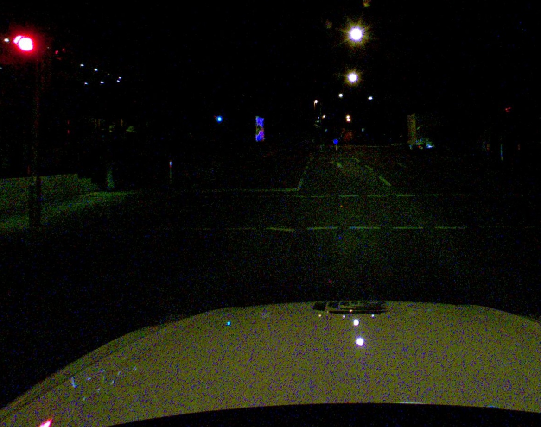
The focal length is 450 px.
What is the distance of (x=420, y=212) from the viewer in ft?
28.3

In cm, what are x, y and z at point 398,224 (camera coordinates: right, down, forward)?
(221, 21, 749)

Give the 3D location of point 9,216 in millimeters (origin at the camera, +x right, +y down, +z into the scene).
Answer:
(-4676, -21, 9348)

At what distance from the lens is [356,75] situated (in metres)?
46.2

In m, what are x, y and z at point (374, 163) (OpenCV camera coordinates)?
(5.63, -2.52, 23.26)

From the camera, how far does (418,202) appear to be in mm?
9839

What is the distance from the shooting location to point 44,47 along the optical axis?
8.27 metres

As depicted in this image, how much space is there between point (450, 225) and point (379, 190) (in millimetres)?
4866

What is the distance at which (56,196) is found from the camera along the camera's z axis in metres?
11.4

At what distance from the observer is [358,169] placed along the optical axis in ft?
63.4

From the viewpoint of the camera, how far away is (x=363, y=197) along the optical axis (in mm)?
10732

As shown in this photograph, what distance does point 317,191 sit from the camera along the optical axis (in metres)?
12.2

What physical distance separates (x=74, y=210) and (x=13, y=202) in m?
1.20

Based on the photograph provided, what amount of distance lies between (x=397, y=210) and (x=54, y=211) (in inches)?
265

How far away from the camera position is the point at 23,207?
10305mm
